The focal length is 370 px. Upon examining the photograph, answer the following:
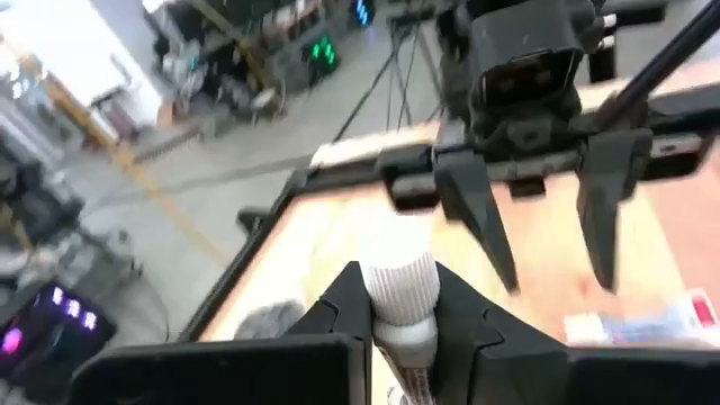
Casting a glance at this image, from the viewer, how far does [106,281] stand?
2478 millimetres

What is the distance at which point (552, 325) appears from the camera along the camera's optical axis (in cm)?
31.6

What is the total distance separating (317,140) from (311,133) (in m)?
0.233

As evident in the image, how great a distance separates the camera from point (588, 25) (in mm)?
171

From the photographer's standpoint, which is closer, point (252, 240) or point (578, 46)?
point (578, 46)

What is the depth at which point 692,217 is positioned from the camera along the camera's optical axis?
340 millimetres

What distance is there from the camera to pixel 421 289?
77 mm

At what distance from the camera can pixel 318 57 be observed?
4.566 metres

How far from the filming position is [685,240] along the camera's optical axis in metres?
0.326

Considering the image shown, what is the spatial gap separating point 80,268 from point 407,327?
3.476 m

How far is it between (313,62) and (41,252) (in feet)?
11.071

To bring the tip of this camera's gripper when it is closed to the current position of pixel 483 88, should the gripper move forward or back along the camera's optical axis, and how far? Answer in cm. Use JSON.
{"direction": "forward", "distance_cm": 8.0}

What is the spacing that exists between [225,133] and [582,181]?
4.946 meters

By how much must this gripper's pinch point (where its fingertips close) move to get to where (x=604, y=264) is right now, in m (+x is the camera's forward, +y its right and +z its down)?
(0.060, 0.103, 0.009)

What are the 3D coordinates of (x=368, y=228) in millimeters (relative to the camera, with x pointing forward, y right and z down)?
(530, 8, 33)

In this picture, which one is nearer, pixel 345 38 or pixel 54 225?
pixel 54 225

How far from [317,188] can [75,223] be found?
270.1 centimetres

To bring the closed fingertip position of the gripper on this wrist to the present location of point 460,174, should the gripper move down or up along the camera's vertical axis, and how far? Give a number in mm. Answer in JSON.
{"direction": "up", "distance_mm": 37}

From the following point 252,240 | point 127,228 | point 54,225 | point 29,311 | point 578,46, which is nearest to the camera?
point 578,46

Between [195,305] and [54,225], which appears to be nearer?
[195,305]

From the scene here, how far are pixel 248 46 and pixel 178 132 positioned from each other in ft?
6.372

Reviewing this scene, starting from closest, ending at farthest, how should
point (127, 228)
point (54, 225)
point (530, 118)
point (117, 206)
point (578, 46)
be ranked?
1. point (578, 46)
2. point (530, 118)
3. point (54, 225)
4. point (127, 228)
5. point (117, 206)

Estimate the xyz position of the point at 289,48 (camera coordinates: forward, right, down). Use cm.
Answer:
(442.5, -89.2, -191.6)

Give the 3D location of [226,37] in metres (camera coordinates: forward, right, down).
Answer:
(4.107, -1.546, -1.912)

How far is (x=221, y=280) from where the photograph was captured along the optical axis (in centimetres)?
55.8

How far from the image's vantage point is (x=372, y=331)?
6.3cm

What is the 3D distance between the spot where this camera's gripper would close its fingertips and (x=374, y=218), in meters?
0.435
